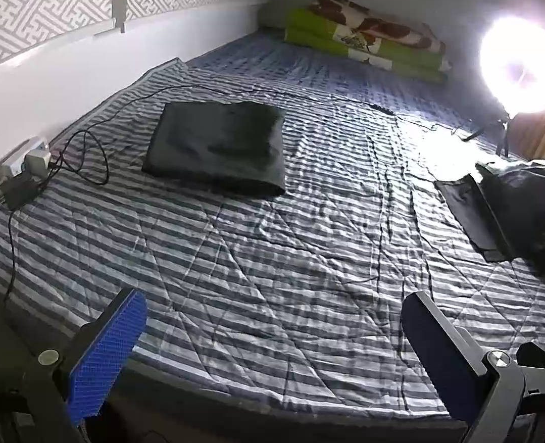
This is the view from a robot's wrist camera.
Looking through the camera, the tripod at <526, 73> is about 63.9 centimeters away.
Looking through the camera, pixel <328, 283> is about 45.4 centimeters away.
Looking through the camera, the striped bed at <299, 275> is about 45.9 centimeters away.
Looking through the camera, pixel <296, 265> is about 47.0 centimeters away.
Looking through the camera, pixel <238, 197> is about 55.9 centimeters away.
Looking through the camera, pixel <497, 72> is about 76.0 centimeters away.
